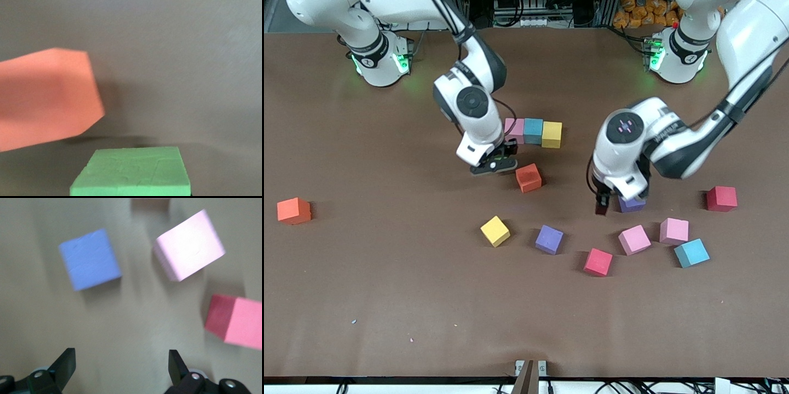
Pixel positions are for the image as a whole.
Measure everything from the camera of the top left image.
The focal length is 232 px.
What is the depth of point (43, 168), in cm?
22.5
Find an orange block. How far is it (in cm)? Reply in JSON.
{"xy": [38, 106], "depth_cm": 15.0}
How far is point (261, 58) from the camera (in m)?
0.193
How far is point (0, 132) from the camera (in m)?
0.156
